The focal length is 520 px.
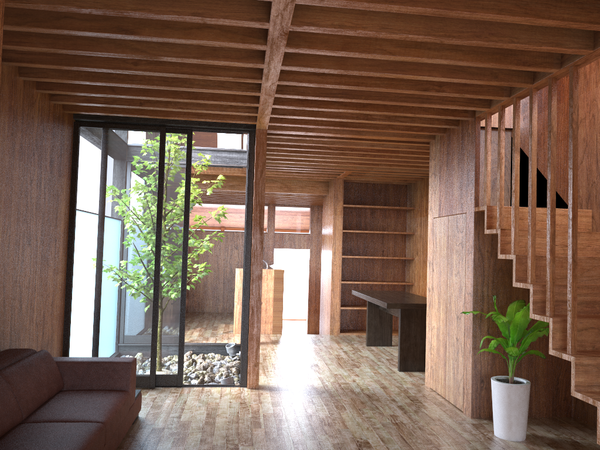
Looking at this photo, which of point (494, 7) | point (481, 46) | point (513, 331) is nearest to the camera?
point (494, 7)

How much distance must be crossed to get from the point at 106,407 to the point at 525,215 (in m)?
3.07

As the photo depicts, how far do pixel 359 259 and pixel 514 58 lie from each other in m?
5.39

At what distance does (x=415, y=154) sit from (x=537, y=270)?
2540 millimetres

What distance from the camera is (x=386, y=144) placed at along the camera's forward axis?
17.5 feet

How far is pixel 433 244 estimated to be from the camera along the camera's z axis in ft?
15.7

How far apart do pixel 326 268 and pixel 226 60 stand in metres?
5.43

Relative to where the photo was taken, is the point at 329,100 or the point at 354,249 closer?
the point at 329,100

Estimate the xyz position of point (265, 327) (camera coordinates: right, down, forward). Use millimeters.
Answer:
(-618, 1434, 7503)

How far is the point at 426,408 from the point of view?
4.14 m

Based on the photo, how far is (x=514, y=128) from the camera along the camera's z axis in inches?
138

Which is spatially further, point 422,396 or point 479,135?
point 422,396

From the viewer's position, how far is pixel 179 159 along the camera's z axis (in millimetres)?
4625

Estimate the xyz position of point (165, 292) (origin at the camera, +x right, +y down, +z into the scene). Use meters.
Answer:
(-1.26, 0.56, 4.57)

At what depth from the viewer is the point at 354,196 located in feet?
26.7

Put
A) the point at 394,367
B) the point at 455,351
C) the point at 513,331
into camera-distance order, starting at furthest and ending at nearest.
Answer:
1. the point at 394,367
2. the point at 455,351
3. the point at 513,331

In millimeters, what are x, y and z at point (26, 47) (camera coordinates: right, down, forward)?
(-1547, -990, 2846)

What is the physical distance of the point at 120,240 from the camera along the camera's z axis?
4.49 meters

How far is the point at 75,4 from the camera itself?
7.69ft

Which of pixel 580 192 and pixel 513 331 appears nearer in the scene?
pixel 513 331

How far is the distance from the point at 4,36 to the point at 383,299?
13.8ft

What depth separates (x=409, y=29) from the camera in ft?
8.35

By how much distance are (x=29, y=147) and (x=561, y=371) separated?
4231mm
